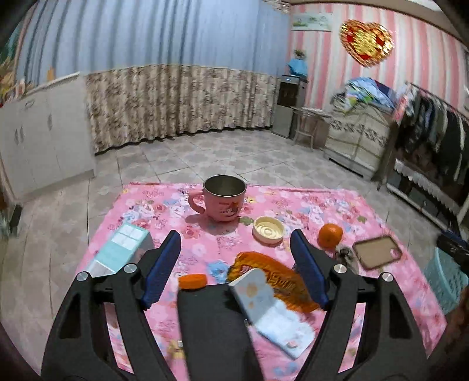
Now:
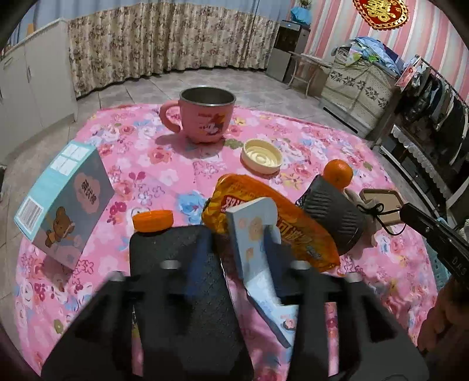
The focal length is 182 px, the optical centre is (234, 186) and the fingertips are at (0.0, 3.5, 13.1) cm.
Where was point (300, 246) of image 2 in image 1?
[296, 294]
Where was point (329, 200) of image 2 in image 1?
[309, 265]
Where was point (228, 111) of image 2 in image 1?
[241, 198]
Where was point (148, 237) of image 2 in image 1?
[190, 292]
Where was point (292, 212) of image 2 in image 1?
[288, 271]
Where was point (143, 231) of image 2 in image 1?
[186, 288]
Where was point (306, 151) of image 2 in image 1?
[305, 219]
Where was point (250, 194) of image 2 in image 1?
[257, 263]
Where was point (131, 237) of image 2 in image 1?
[178, 292]
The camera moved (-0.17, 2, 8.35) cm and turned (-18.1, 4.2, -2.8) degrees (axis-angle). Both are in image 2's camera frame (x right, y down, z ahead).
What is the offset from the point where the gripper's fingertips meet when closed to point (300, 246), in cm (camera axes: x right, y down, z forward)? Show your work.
Same point in image 1: (296, 294)
Lens distortion: too large to triangulate
Depth ≈ 15.0 cm
Right of the camera ≈ 6.0 cm
Down from the camera ≈ 5.4 cm
From the fingertips = (right, down, depth) - fingertips = (6.0, 5.4, 15.0) - (0.0, 3.5, 13.1) = (6.0, 1.9, 1.9) cm
Between the fingers? no
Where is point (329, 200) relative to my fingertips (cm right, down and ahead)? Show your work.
Same point in image 1: (309, 265)
Lens distortion: too large to triangulate
Depth ≈ 14.9 cm
Right of the camera ≈ 8.7 cm
Down from the camera ≈ 1.2 cm
From the fingertips = (right, down, depth) - fingertips = (8.7, 1.2, 14.9) - (0.0, 3.5, 13.1) = (8.7, -2.3, 1.8) cm
Between the fingers? no
